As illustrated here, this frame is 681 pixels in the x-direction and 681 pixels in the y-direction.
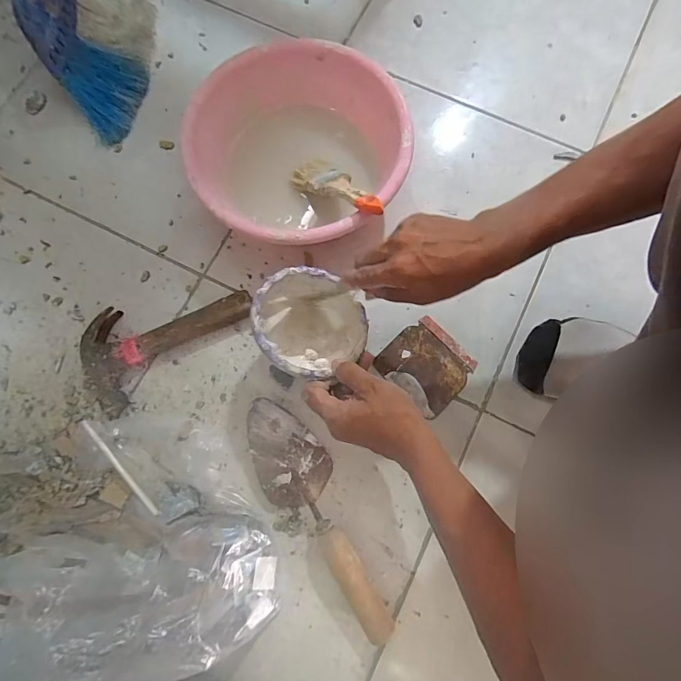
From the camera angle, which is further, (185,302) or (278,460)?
(185,302)

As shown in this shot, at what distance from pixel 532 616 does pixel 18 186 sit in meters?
0.762

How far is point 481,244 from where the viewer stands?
336 millimetres

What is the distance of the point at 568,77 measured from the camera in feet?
1.898

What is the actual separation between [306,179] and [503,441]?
419 mm

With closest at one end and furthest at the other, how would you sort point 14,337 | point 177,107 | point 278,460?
point 278,460, point 14,337, point 177,107

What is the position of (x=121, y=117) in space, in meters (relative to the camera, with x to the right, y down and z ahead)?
(-0.316, -0.322, 0.555)

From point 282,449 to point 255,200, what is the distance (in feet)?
1.036

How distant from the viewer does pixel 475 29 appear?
1.948 ft

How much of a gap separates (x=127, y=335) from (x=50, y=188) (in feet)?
0.805

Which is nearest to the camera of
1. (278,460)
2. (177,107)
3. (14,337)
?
(278,460)

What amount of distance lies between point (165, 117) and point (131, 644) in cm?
64.0

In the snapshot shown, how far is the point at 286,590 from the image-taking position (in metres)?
0.435

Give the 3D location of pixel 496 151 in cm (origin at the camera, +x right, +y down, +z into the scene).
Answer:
(22.6, -27.4, 55.4)

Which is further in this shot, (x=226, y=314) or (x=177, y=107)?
(x=177, y=107)

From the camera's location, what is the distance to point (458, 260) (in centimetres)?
33.8

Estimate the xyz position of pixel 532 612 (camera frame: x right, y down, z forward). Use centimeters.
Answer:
(13.7, 19.4, 26.9)

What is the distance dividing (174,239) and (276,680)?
54.7cm

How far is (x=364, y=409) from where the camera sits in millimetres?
359

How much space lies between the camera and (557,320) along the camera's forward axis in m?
0.483

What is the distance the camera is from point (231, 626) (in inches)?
14.88

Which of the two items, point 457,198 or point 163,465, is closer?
point 163,465

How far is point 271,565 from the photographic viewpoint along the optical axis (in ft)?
1.392
